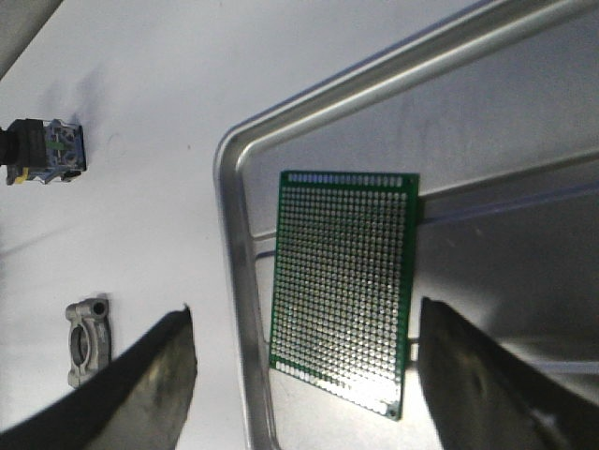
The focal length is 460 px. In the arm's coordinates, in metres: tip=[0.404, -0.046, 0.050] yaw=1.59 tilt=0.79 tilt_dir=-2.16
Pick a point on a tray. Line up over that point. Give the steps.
Tray: at (245, 310)
Spot straight below the gripper: (394, 316)
Offset right in the image ≈ -0.069 m
Offset up in the image ≈ -0.003 m
Image right, in the arm's axes = (cos(yaw), sin(yaw)) = (cos(1.59), sin(1.59)) = (-0.019, 1.000)
Image up, in the arm's axes = (-sin(yaw), cos(yaw)) = (-1.000, -0.019)
Move = offset right · image right + offset up · image up = -0.069 · (-0.019, 1.000) + (-0.003) · (-1.000, -0.019) = (0.004, -0.069) m
New position = tip + move = (0.404, -0.046) + (0.004, -0.069) = (0.408, -0.115) m
Length of the move = √(0.004² + (-0.069)²) = 0.069 m
Lined up before moving (within 0.02 m)? 0.069 ≥ 0.02, so no
